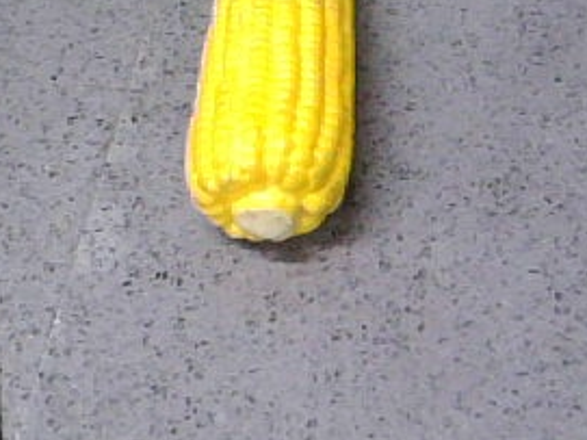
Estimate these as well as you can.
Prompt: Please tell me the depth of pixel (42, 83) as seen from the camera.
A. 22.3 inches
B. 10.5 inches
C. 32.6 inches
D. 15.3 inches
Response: D

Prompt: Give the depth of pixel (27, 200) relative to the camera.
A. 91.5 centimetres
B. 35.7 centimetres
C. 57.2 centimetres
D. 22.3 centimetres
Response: B

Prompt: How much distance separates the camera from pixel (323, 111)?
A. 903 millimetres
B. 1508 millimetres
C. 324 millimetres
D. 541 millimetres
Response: C

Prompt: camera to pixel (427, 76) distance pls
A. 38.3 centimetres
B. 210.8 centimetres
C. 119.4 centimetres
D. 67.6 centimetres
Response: A

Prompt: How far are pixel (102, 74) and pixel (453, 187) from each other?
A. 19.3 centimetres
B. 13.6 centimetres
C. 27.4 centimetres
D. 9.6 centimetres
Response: B

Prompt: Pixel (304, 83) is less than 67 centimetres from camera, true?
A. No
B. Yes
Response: B

